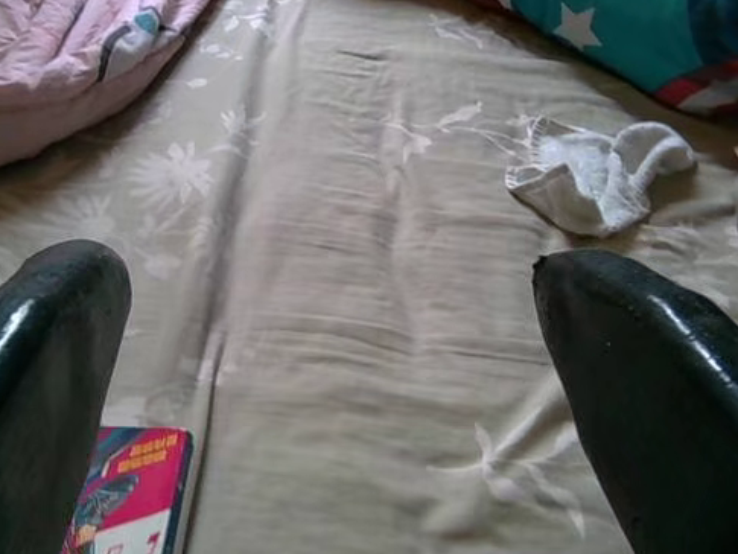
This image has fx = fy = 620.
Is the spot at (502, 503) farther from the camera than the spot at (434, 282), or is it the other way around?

the spot at (434, 282)

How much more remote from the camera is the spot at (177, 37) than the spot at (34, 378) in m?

Close to 0.621 m.

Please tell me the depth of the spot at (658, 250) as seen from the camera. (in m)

Close to 0.582 m.

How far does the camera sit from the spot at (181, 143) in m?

The camera is 0.602 m from the spot at (181, 143).

